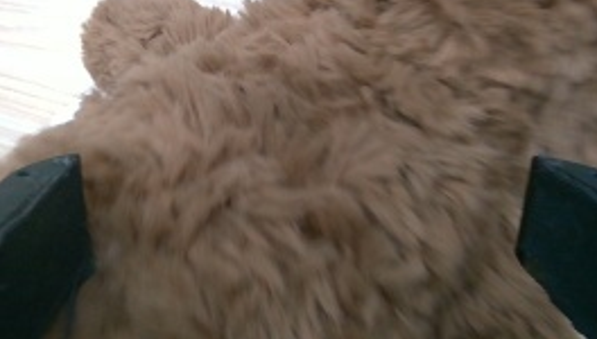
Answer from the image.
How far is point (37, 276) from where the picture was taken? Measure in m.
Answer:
0.070
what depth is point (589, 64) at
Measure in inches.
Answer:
5.4
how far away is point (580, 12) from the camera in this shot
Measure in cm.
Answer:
14.4
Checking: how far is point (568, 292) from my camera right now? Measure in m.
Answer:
0.087
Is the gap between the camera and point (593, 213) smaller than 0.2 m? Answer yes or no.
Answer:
yes
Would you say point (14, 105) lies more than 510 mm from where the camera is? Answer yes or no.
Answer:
no
